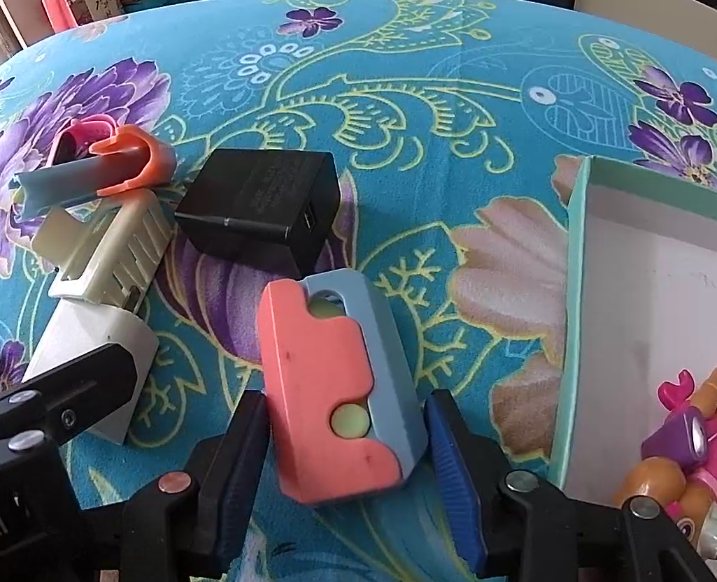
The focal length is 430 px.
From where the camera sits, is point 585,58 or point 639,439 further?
point 585,58

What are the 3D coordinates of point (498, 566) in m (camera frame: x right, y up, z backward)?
(0.026, -0.049, -0.063)

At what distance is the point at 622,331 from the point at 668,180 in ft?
0.206

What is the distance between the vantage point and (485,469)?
8.2cm

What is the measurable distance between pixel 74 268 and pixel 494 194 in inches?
6.63

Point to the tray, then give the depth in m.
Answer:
[576, 301], 0.108 m

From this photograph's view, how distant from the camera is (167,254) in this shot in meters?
0.166

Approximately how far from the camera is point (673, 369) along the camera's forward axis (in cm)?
11.9

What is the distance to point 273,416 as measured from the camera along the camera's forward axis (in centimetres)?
11.0

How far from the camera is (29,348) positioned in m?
0.143

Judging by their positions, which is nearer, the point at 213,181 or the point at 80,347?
the point at 80,347

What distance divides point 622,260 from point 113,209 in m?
0.200

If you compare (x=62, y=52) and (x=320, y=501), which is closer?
(x=320, y=501)

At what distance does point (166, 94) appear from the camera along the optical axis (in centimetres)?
22.4

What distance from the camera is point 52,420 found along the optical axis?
7.9cm

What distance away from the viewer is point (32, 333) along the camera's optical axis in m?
0.147

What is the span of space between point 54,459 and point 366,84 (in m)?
0.209

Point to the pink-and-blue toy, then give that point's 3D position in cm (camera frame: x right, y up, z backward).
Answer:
(335, 392), at (-0.6, -2.7, -11.1)

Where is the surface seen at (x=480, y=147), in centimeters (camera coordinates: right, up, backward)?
(5.5, 6.4, -18.0)
